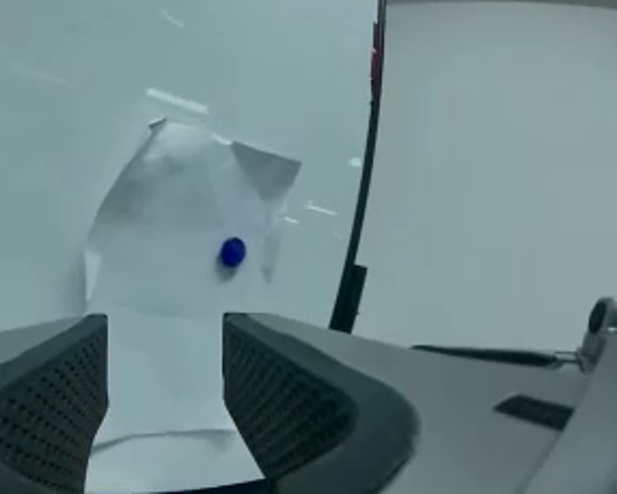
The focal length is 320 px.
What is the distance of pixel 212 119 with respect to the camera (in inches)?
11.34

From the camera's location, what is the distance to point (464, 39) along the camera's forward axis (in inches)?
54.24

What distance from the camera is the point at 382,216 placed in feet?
4.395

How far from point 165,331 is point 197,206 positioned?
0.119 m

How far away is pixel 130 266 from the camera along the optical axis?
0.246m

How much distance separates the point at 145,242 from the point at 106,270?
41 mm

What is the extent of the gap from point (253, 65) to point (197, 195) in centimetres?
16.2

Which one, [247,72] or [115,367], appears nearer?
[115,367]

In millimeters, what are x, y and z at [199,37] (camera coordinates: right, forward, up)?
(-94, 265, 205)

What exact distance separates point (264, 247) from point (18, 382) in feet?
0.999

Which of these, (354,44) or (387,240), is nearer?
(354,44)

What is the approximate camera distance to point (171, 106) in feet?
0.833

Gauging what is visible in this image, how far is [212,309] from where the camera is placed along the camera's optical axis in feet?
1.043

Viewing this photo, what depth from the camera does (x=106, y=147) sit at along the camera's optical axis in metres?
0.215

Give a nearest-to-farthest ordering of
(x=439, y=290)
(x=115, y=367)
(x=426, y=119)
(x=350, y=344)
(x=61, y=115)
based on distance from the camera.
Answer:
1. (x=350, y=344)
2. (x=61, y=115)
3. (x=115, y=367)
4. (x=439, y=290)
5. (x=426, y=119)

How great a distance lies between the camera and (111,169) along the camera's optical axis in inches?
8.69

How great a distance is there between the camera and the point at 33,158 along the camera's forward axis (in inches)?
6.78

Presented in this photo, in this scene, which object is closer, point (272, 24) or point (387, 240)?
point (272, 24)

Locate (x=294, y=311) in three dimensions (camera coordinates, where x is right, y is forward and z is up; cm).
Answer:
(-1.5, 41.0, -7.7)

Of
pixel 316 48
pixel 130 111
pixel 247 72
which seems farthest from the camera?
pixel 316 48

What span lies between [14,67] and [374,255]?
49.89 inches

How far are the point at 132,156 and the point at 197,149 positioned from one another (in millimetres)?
64

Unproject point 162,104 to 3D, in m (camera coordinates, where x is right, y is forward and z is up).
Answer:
(-0.122, 0.247, 0.124)
